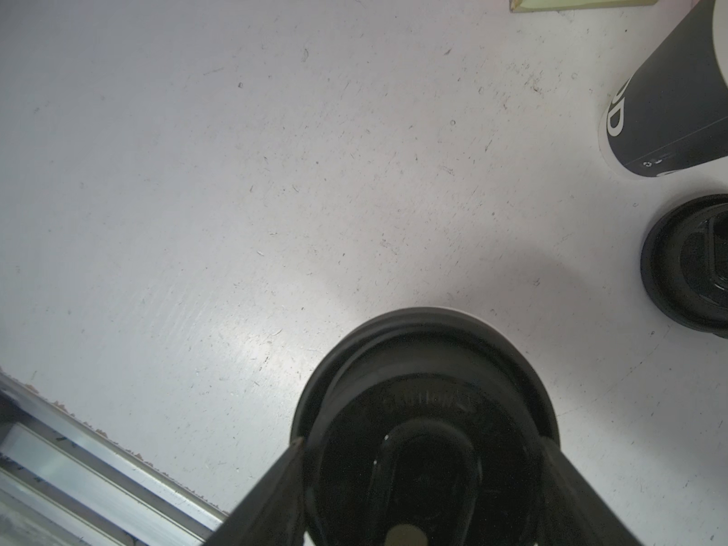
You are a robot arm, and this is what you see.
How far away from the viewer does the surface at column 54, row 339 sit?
24.4 cm.
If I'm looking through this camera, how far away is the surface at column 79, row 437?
I'd estimate 23.9 cm.
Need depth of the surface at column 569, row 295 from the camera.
Maybe 19.9 cm.
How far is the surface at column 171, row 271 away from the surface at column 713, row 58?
It's about 31.6 cm.
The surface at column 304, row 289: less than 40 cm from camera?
yes
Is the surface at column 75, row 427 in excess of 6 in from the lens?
yes
